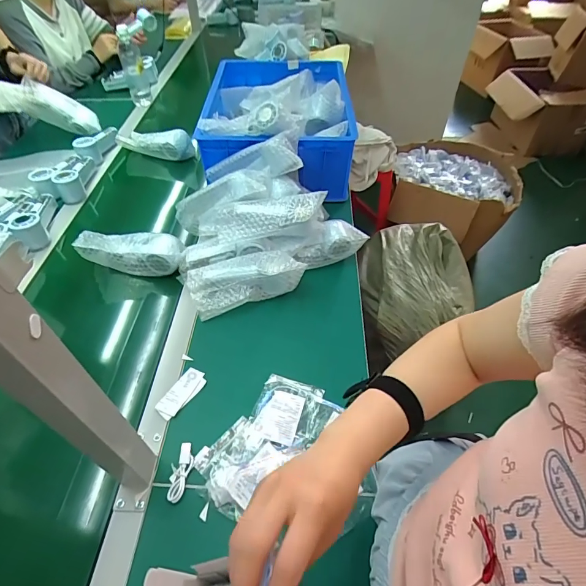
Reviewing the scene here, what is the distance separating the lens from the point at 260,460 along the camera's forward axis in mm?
484

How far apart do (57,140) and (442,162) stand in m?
1.47

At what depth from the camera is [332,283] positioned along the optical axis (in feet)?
2.41

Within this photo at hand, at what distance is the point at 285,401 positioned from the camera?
22.33 inches

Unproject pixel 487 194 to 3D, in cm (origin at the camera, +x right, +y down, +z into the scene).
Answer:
(79.2, -40.3, 154.0)

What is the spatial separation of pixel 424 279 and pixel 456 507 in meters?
1.03

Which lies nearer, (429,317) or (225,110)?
(225,110)

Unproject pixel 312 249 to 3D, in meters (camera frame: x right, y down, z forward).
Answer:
(0.039, -0.085, 0.746)

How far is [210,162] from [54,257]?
0.41m

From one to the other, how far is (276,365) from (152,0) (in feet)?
7.19

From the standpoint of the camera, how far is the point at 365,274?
1.42 m

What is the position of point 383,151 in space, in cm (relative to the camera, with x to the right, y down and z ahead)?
(31.2, -49.0, 130.7)

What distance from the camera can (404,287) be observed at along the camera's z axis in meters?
1.22

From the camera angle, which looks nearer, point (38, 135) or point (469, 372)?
point (469, 372)

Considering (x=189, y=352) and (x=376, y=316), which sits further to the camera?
(x=376, y=316)

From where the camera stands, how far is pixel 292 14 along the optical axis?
1.39 metres

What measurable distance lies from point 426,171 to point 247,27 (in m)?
0.90

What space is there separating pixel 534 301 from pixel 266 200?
1.714 ft

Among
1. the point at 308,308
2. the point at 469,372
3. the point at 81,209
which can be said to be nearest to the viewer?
the point at 469,372

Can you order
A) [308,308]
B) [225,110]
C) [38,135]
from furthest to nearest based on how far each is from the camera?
[38,135] > [225,110] > [308,308]

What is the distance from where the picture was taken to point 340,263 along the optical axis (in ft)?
2.47

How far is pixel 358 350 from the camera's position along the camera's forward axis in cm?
66.4

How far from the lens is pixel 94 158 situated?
976 mm
